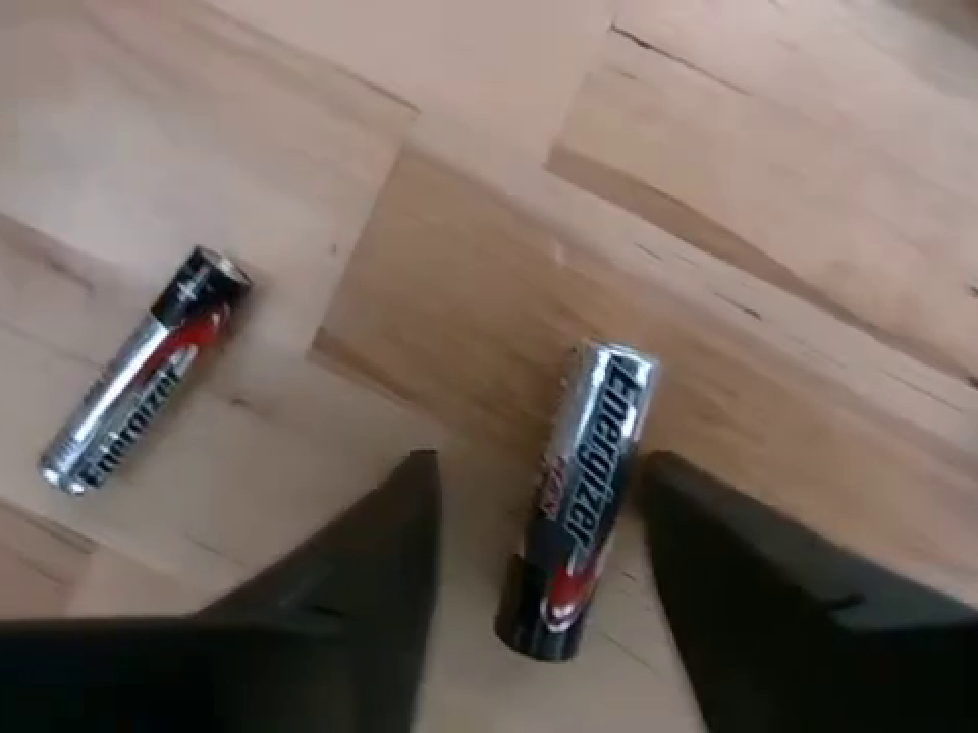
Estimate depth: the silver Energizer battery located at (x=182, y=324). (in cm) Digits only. 9.8
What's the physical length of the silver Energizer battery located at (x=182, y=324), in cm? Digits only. 4.4
